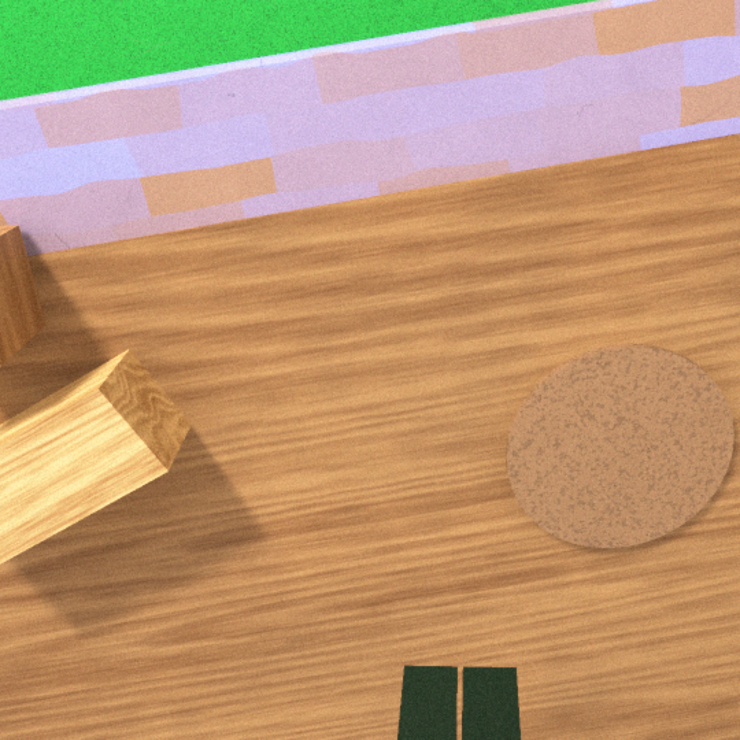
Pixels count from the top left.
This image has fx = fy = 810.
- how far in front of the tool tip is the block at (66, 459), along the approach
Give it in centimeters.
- 14.4 centimeters
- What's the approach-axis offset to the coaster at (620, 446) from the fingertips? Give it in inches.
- 7.5 inches
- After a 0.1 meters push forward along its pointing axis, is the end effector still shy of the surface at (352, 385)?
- yes
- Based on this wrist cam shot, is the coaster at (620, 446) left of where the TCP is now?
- no
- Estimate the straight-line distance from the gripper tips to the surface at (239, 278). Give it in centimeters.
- 20.4 centimeters
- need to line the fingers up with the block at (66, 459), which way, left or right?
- left
